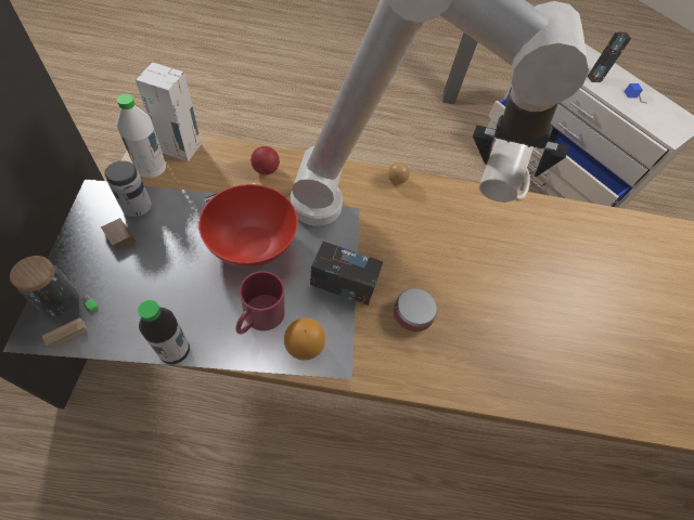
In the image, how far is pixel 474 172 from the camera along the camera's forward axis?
2052 millimetres

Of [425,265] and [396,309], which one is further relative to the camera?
[425,265]

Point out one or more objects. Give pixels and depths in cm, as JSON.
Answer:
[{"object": "jar", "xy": [43, 285], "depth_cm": 75.6}, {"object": "box", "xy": [345, 272], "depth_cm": 86.0}, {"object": "bowl", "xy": [248, 225], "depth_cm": 97.9}]

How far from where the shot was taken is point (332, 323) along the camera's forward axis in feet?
2.900

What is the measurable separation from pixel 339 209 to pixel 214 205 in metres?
0.271

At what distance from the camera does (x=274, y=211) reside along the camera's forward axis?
97.4 centimetres

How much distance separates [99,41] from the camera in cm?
226.1

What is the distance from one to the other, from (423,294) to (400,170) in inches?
12.58

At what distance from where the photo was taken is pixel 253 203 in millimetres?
975

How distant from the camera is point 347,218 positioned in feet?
3.361

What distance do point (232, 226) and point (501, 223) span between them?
2.048 ft

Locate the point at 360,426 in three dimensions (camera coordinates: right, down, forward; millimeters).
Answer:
(43, 527, 1412)

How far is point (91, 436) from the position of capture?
1318 millimetres

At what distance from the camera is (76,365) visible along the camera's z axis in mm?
1374

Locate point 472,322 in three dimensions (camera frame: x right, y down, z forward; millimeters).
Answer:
(258, 128, 918)

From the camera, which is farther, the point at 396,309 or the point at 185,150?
the point at 185,150

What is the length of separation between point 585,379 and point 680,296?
1.143 ft

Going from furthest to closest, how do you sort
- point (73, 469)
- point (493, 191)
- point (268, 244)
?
point (73, 469), point (268, 244), point (493, 191)
